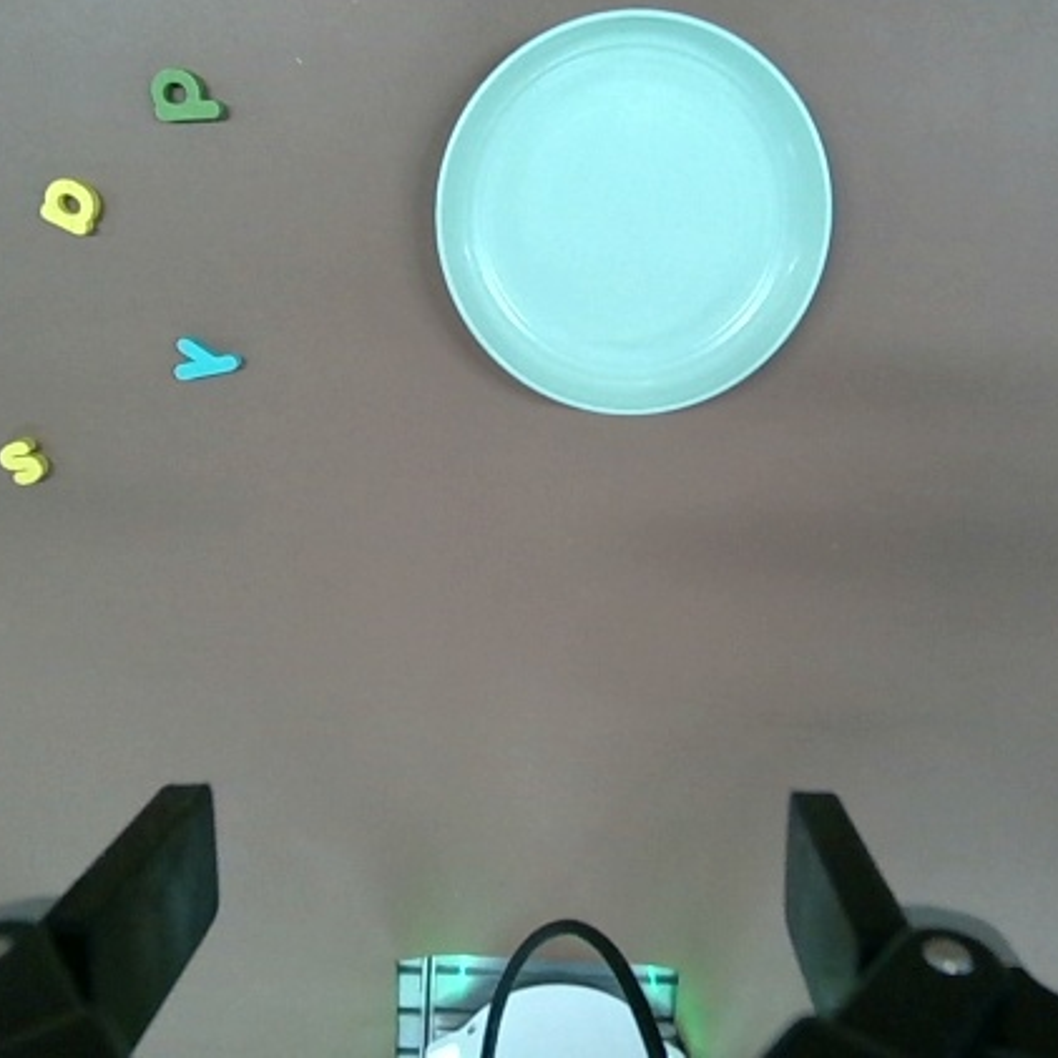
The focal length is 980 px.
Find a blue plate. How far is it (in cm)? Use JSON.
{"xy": [632, 209], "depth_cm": 50.5}
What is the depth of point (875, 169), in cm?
50.4
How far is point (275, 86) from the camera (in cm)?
48.6
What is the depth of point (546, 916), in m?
0.663
